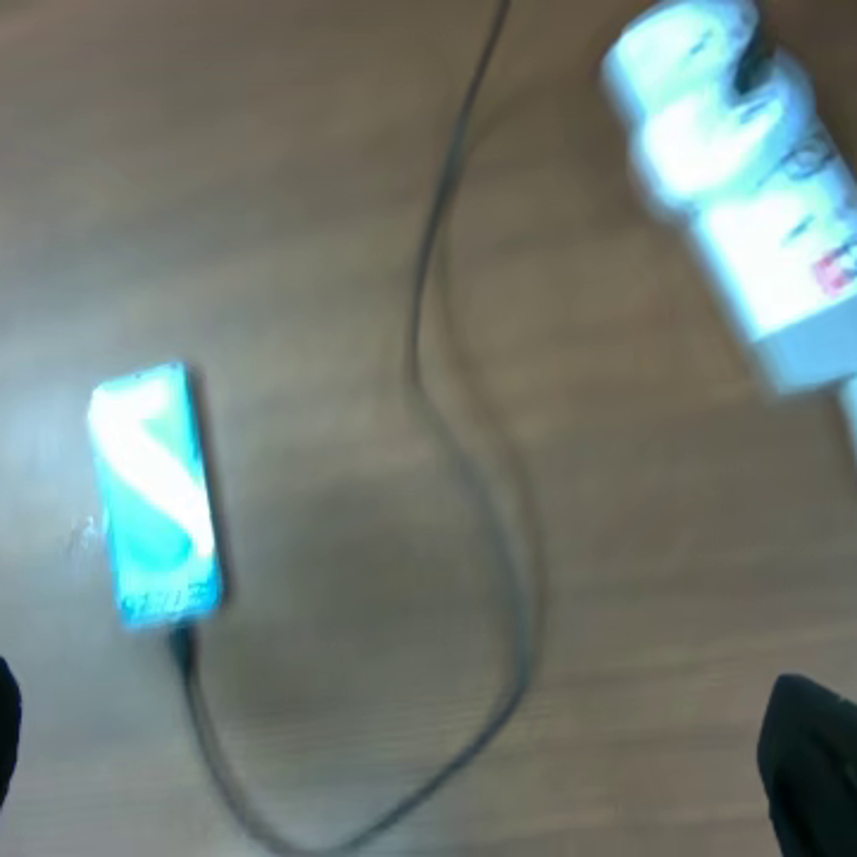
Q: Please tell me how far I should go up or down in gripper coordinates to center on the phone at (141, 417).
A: down by 12.1 cm
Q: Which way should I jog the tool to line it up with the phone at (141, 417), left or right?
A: left
